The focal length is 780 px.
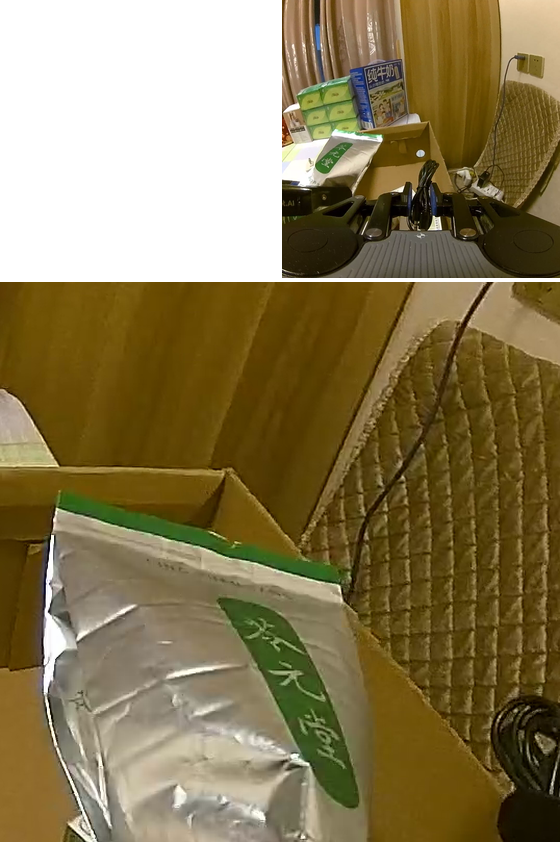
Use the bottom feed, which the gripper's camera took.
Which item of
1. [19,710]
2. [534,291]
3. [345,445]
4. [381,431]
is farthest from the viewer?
[345,445]

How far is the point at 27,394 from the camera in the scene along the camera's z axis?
74.3 cm

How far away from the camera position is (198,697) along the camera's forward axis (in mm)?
141

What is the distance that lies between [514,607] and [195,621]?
65.1cm

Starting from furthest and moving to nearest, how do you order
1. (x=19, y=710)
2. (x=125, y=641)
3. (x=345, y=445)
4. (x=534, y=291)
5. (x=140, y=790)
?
(x=345, y=445)
(x=534, y=291)
(x=19, y=710)
(x=125, y=641)
(x=140, y=790)

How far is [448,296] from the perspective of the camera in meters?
0.900

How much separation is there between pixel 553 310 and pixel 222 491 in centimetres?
54.1

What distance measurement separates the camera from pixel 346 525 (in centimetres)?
92.3

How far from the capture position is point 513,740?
0.750 ft

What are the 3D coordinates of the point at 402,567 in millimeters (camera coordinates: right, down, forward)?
(138, 3, 867)

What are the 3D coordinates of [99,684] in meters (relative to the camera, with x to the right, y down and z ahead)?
(-0.034, 0.023, 0.143)

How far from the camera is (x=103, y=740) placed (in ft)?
0.446

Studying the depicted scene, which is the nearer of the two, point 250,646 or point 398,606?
point 250,646

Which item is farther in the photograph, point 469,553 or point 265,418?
point 265,418

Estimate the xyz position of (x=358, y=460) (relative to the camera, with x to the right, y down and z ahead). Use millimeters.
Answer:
(93, -121, 914)

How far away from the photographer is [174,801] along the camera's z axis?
5.01 inches

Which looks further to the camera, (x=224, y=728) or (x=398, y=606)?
(x=398, y=606)

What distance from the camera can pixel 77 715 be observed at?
140 mm

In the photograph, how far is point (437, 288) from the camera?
2.994ft

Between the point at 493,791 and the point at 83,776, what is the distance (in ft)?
0.641

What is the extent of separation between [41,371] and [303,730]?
2.232 ft

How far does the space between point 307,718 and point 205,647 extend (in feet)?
0.080

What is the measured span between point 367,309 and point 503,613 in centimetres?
41.4
